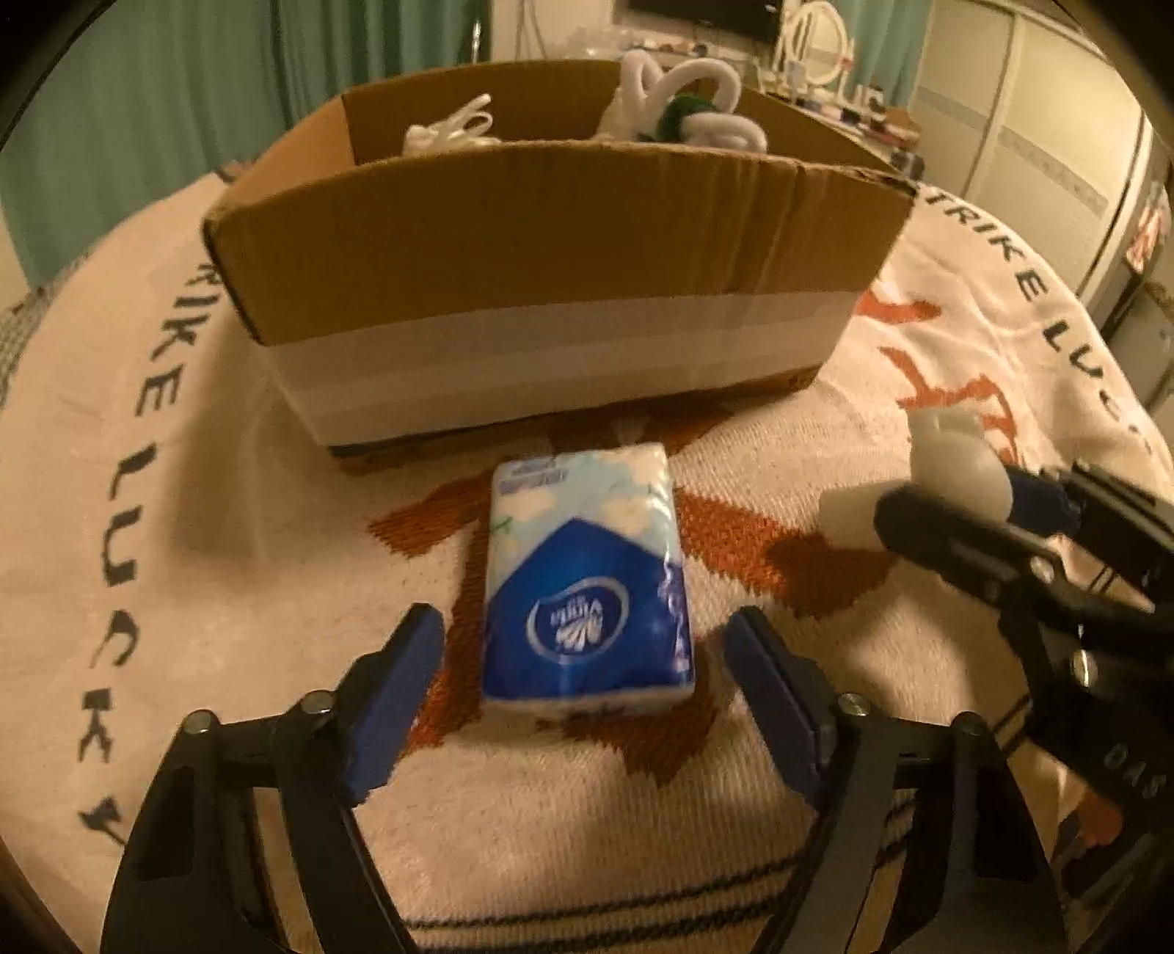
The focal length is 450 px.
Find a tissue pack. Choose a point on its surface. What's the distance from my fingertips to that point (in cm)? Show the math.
Where the fingertips would meet: pixel (582, 612), depth ≈ 13.1 cm
Tissue pack: pixel (585, 581), depth ≈ 10.7 cm
Forward = object depth - fingertip depth = 10.7 - 13.1 = -2.4 cm
Right of the fingertips ≈ 0.1 cm
Down from the fingertips ≈ -1.4 cm
Distance = sqrt(forward^2 + right^2 + down^2) = sqrt((-2.4)^2 + 0.1^2 + (-1.4)^2) = 2.8 cm
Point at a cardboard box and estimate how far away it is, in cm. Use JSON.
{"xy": [548, 269], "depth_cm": 9.9}
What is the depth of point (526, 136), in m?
0.20
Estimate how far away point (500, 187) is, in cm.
7.7
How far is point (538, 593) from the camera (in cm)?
10.8
